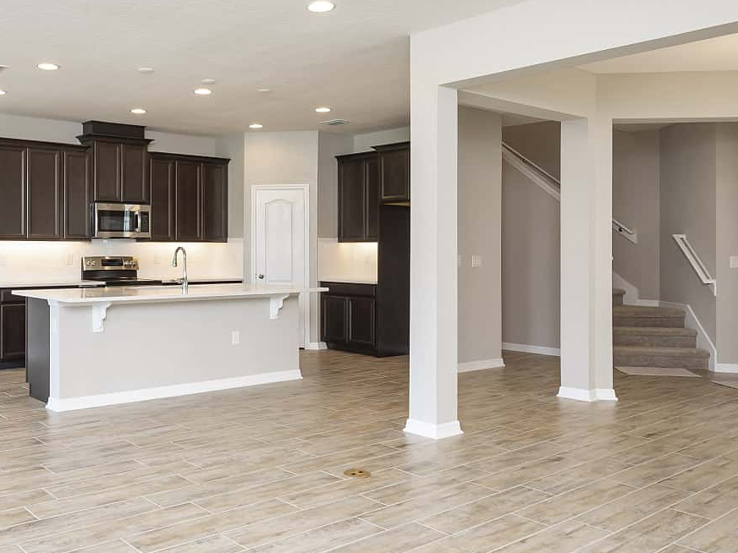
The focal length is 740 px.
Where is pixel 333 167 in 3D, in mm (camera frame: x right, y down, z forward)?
(-499, -1449, 9928)

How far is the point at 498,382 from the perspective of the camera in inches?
295

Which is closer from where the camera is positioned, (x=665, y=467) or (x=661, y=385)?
(x=665, y=467)

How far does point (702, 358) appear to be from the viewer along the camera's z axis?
8754mm

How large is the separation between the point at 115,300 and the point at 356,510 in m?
2.86

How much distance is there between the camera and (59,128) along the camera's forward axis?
8.01 meters

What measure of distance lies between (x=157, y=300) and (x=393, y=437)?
219 centimetres

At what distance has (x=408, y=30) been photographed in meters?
5.08

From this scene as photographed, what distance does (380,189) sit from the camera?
9.21 m

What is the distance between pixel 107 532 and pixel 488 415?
3.46m

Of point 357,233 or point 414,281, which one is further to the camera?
point 357,233

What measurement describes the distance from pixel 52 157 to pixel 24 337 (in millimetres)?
1993

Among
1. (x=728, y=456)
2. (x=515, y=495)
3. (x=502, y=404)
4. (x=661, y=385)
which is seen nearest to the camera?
(x=515, y=495)

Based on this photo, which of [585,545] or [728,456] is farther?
[728,456]

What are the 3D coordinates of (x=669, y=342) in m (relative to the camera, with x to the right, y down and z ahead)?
(3.17, 0.70, 8.89)

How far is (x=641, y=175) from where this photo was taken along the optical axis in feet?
32.5

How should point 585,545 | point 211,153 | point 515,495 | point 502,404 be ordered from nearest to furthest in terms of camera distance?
point 585,545
point 515,495
point 502,404
point 211,153

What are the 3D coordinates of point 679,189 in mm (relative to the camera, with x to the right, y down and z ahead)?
(3452, -1011, 9346)

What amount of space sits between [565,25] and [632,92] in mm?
2460

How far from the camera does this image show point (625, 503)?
4.02m

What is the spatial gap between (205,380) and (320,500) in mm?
2976

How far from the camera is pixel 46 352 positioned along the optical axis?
5.62 metres

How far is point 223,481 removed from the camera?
13.0 feet
